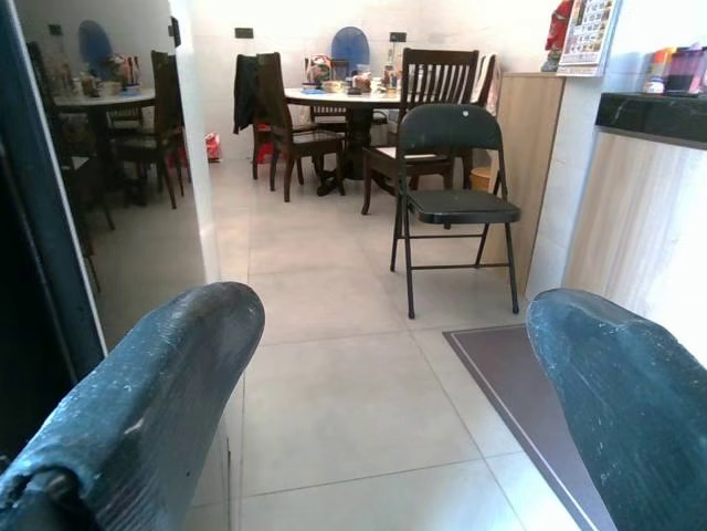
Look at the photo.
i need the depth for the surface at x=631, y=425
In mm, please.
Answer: 70 mm.
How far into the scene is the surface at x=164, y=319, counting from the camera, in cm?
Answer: 7.4 cm.
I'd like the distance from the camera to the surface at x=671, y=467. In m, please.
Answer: 0.065 m or so.
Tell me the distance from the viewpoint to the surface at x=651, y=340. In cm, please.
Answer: The surface at x=651, y=340 sits about 7.0 cm away.
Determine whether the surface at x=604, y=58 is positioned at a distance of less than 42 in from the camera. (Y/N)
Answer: N
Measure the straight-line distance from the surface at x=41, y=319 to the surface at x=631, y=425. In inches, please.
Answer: My estimate is 9.8 in.
